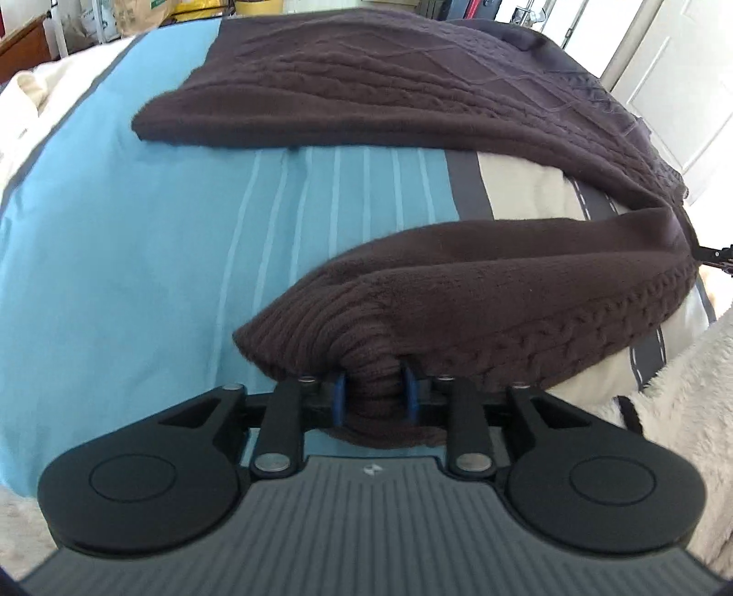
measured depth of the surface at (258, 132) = 10.5 inches
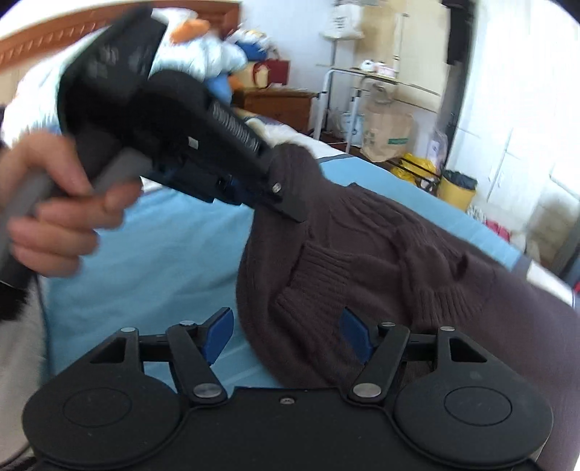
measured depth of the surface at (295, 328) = 8.4 inches
